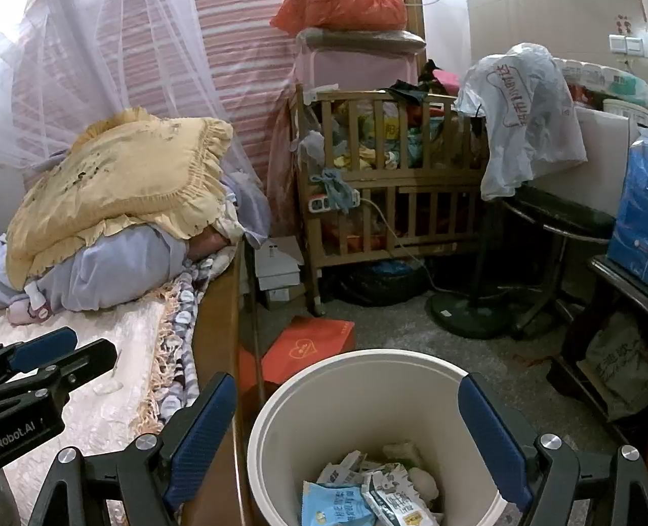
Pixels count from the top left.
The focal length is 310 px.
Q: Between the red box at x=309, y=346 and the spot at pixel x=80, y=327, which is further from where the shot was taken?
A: the red box at x=309, y=346
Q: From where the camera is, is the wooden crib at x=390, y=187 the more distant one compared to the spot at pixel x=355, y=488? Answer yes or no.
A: yes
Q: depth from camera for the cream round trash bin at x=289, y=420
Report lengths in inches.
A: 12.9 in
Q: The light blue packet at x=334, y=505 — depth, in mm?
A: 310 mm
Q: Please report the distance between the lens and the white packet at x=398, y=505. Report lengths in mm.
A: 309 mm
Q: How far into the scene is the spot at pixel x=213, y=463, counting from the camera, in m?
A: 0.243 m
